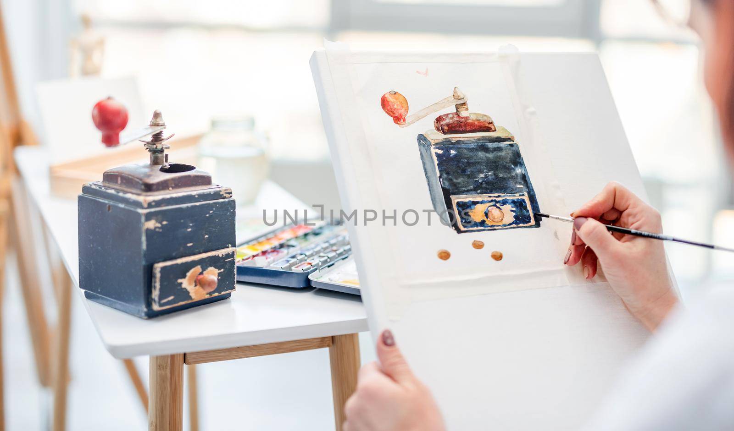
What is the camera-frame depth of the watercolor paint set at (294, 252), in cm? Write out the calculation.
Edges: (236, 263), (350, 253)
Physical span parallel to the image plane ≈ 16.4 cm
Span in pixels = √((350 − 236)² + (263 − 253)²) = 114 px
Focal length ≈ 630 px
Distance from the camera = focal length × physical span / span in pixels = 630 × 16.4 / 114 = 90.6 cm
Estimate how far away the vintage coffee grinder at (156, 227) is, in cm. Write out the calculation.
Edges: (155, 110), (154, 318)
Physical span parallel to the image plane ≈ 23.7 cm
Span in pixels = √((155 − 154)² + (318 − 110)²) = 208 px
Distance from the camera = focal length × physical span / span in pixels = 630 × 23.7 / 208 = 71.8 cm
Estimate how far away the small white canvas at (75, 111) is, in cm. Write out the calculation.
Edges: (42, 125), (144, 105)
Physical span parallel to the image plane ≈ 25.4 cm
Span in pixels = √((144 − 42)² + (125 − 105)²) = 104 px
Distance from the camera = focal length × physical span / span in pixels = 630 × 25.4 / 104 = 153.9 cm
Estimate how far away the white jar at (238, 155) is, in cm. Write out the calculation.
Edges: (238, 116), (238, 206)
Physical span parallel to the image plane ≈ 17.7 cm
Span in pixels = 206 − 116 = 90 px
Distance from the camera = focal length × physical span / span in pixels = 630 × 17.7 / 90 = 123.9 cm
